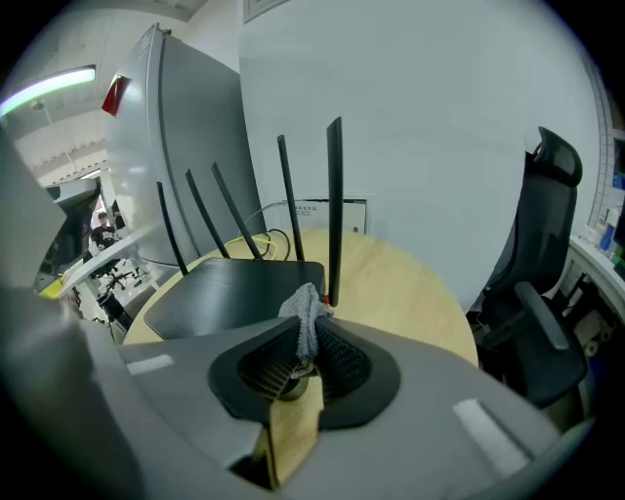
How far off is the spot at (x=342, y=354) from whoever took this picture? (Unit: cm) 7 centimetres
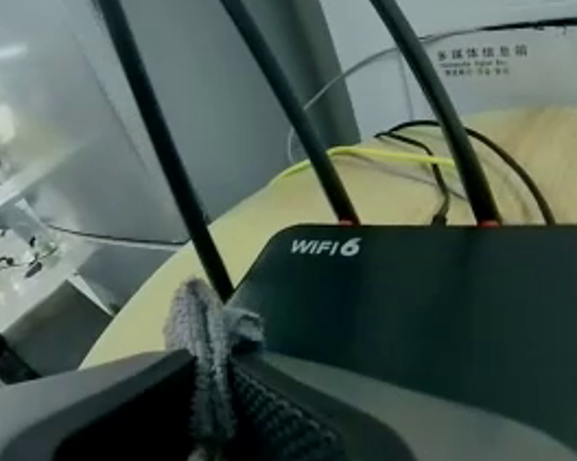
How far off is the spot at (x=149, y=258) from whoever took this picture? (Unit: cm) 40 centimetres
